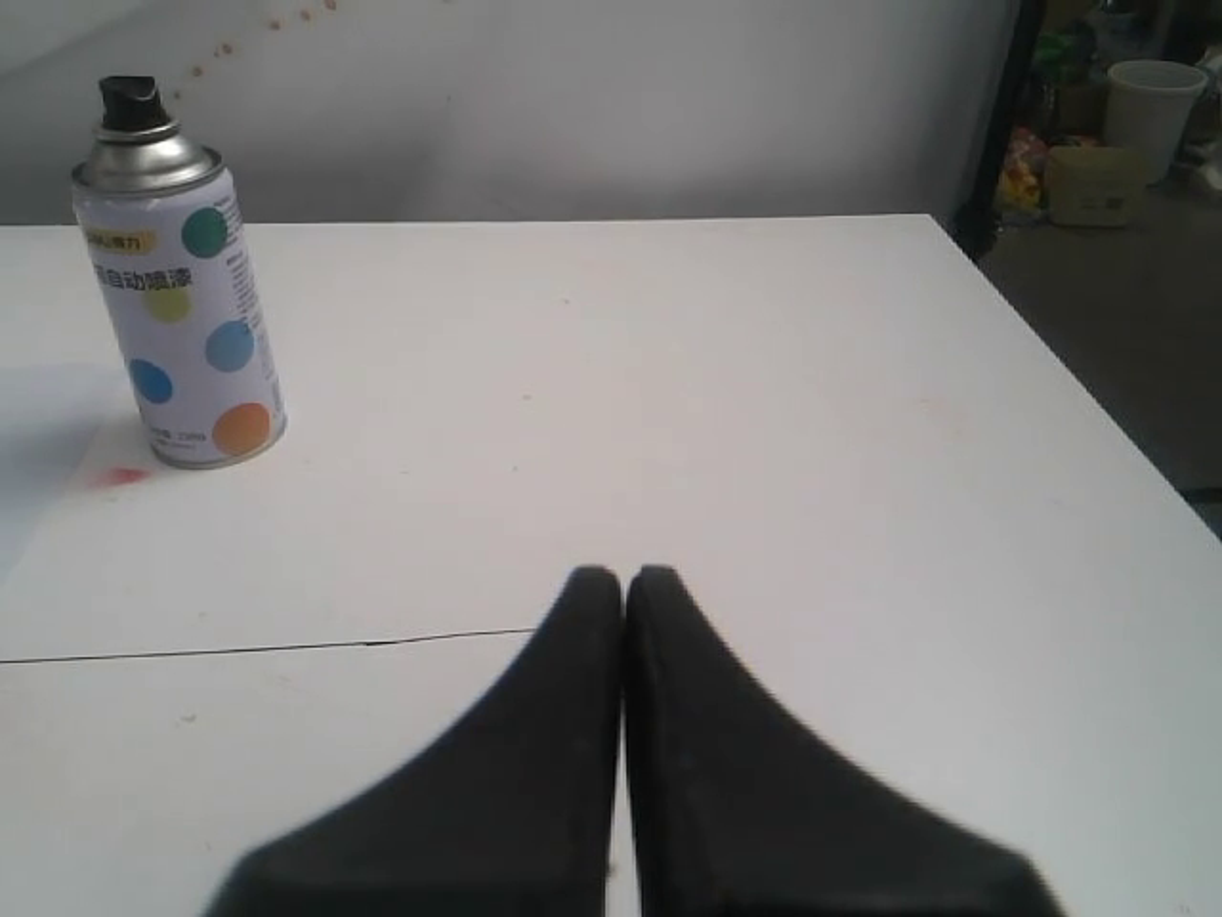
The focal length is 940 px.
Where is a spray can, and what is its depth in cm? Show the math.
Position in the image: (182, 287)
Edges: (114, 77), (240, 462)
Apparent size = √((240 − 114)² + (462 − 77)²) = 405 px
Actual size ≈ 17.1 cm
Distance = focal length × actual size ÷ apparent size = 940 × 17.1 ÷ 405 = 39.7 cm
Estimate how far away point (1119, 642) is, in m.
0.36
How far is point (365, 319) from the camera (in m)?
0.56
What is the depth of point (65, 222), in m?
0.77
